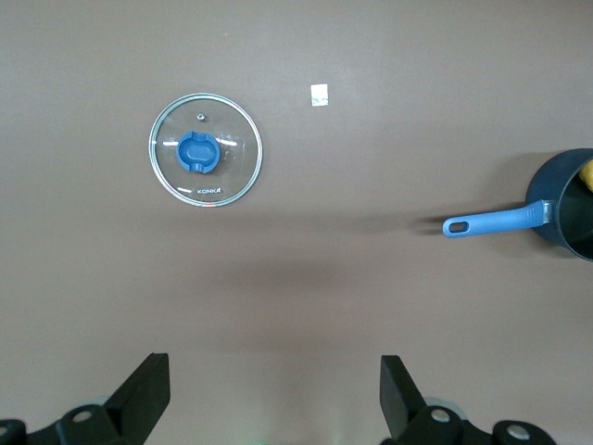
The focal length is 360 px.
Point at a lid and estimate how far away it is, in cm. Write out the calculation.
Pixel: (207, 149)
Opposite edges: (149, 150), (261, 150)
Apparent size = 261 - 149 = 112 px
True size: about 17.4 cm
Distance from the camera = focal length * true size / apparent size = 360 * 17.4 / 112 = 55.9 cm
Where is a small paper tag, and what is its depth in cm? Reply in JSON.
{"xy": [319, 94], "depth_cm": 54.2}
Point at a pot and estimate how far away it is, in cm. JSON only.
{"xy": [567, 209], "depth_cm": 59.2}
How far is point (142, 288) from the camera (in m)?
0.610
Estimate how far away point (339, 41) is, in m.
0.526
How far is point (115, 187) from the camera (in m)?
0.568
